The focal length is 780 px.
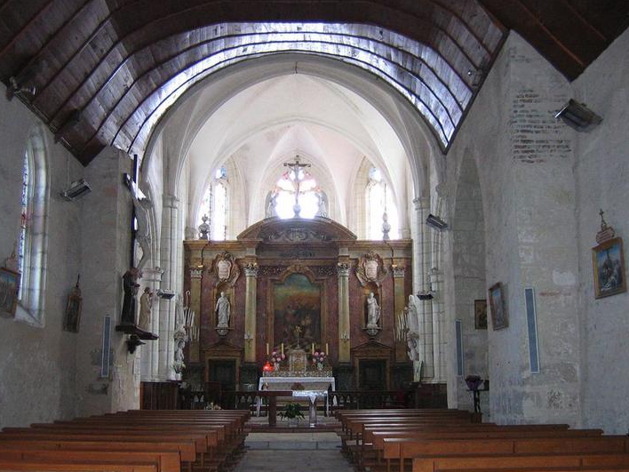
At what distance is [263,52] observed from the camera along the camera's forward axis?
18233mm

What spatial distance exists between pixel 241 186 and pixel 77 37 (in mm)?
18941

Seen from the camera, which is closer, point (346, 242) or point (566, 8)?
point (566, 8)

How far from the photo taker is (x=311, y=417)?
18.0 meters

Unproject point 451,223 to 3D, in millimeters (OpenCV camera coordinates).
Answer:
(2792, -253, 15988)

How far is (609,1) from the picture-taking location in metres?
9.48

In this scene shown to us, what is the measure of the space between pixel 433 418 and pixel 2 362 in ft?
21.2

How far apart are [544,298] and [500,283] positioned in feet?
3.96

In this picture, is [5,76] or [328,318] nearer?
[5,76]

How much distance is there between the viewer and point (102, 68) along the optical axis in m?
13.6

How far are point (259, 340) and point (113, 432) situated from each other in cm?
1797

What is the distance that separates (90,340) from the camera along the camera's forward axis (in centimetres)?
1461

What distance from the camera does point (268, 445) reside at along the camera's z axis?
14.8 m

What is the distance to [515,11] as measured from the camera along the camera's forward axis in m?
11.1

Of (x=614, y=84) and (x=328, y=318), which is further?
(x=328, y=318)

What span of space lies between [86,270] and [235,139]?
13.6 meters

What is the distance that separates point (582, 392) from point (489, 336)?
8.15ft

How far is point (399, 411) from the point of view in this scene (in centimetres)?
1403

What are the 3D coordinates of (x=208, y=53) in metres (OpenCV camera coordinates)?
(-2.22, -3.81, 16.38)

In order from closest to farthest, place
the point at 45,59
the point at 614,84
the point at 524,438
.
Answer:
1. the point at 524,438
2. the point at 614,84
3. the point at 45,59

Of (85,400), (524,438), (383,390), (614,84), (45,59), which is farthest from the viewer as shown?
(383,390)

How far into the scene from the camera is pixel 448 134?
643 inches

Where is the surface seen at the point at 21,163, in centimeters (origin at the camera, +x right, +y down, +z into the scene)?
(-449, -112, 1198)
